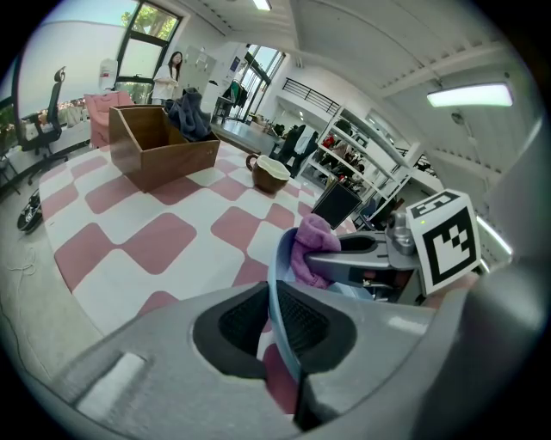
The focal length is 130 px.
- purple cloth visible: yes
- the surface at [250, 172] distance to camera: 0.38 metres
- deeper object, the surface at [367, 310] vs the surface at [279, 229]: the surface at [279, 229]
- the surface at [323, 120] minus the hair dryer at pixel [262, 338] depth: not in frame
